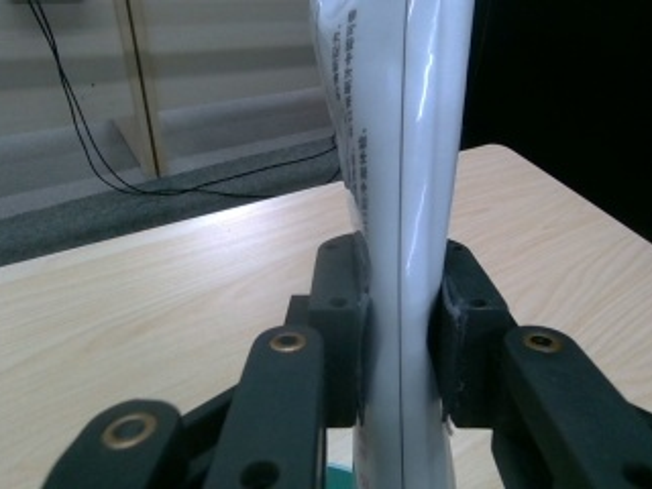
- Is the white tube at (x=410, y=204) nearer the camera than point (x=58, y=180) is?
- Yes.
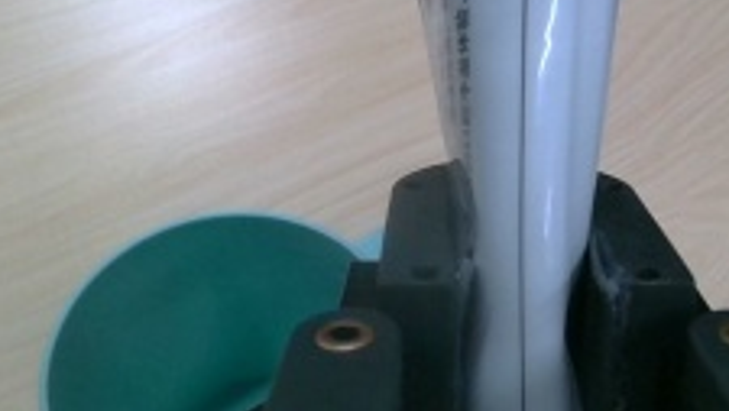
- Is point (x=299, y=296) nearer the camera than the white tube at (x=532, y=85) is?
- No.
